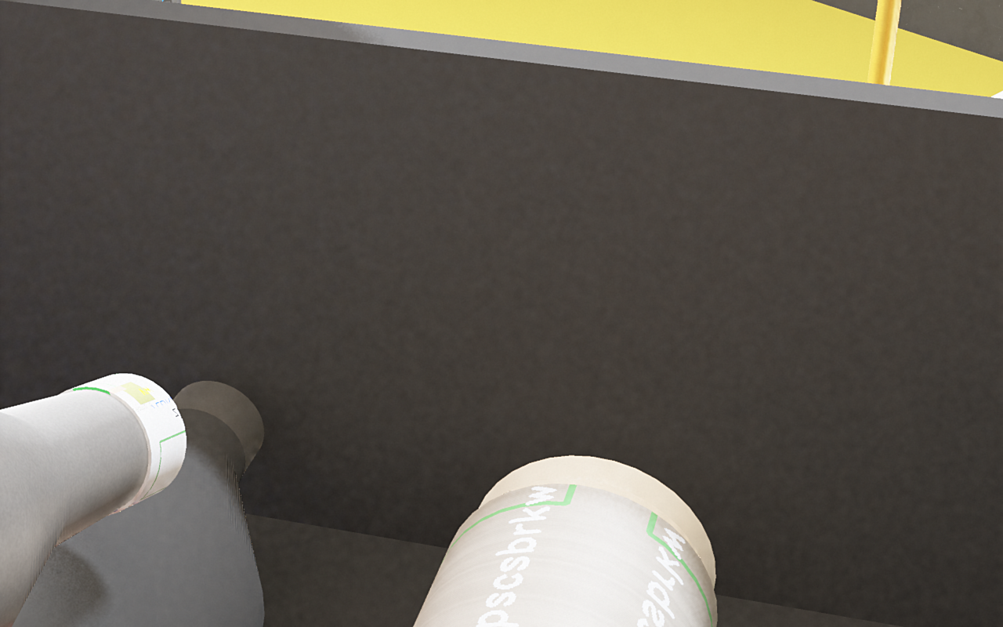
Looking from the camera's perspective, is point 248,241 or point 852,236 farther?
point 248,241

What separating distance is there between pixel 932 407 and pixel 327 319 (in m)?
0.18

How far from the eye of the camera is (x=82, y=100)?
534mm

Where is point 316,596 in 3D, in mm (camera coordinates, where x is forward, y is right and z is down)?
(560, -56, 86)

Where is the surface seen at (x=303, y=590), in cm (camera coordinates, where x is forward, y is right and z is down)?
(56.2, -6.0, 8.4)

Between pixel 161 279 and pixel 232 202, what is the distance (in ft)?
0.13

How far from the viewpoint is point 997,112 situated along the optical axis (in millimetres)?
473

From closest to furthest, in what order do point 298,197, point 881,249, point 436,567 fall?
point 881,249 → point 298,197 → point 436,567

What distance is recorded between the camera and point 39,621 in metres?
0.42

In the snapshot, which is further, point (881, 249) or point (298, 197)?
point (298, 197)

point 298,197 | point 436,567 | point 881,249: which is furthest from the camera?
point 436,567

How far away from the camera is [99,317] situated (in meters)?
0.57

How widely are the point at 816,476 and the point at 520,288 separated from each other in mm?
102

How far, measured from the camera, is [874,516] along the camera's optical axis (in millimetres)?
538

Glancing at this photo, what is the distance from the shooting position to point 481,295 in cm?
53.4

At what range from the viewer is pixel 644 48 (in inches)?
112.49

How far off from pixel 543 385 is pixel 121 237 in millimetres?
134

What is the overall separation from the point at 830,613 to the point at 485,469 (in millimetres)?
113

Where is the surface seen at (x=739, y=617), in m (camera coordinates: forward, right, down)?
(0.556, 0.072, 0.092)

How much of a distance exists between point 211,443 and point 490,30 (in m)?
2.43

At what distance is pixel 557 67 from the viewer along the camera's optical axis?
49.3 cm

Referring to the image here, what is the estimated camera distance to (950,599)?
54.5 centimetres
